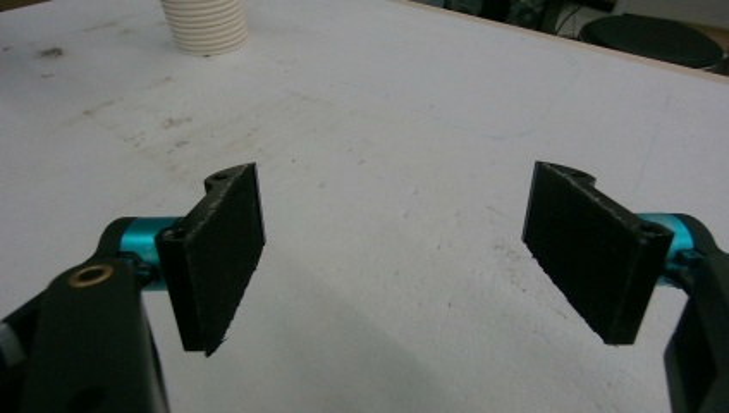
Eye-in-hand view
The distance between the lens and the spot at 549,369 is 5.9 inches.
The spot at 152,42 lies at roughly 15.3 inches from the camera.
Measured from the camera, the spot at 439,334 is 6.3 inches away.
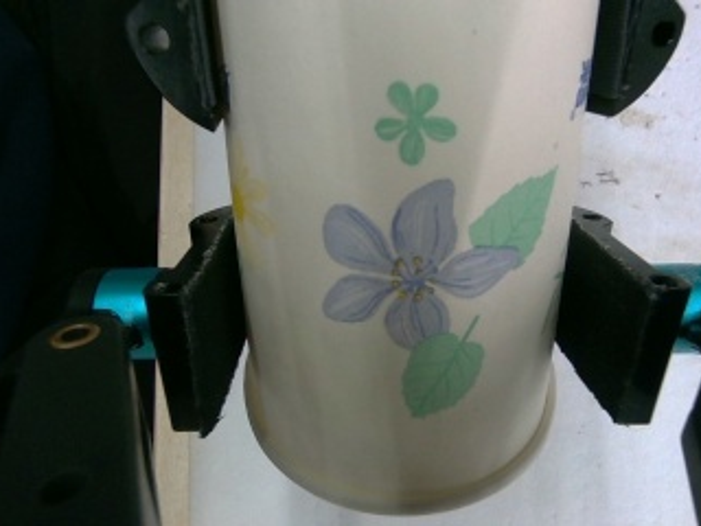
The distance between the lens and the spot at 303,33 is 2.4 inches.
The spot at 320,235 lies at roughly 2.8 inches from the camera.
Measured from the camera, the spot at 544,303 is 3.3 inches away.
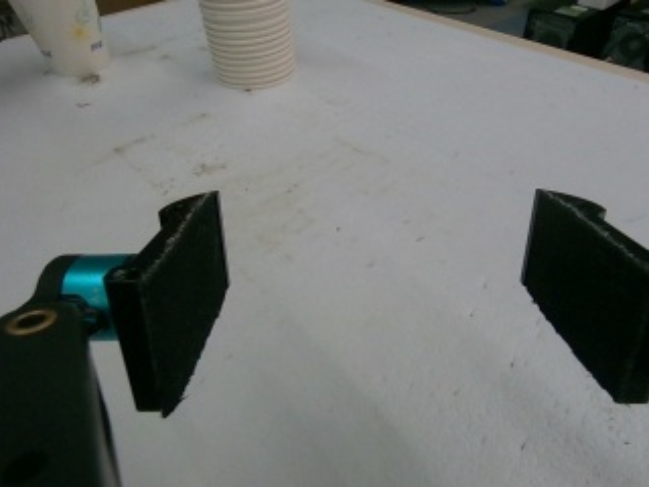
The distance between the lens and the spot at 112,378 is 7.3 inches.
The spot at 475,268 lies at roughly 8.5 inches from the camera.
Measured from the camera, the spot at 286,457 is 6.2 inches away.
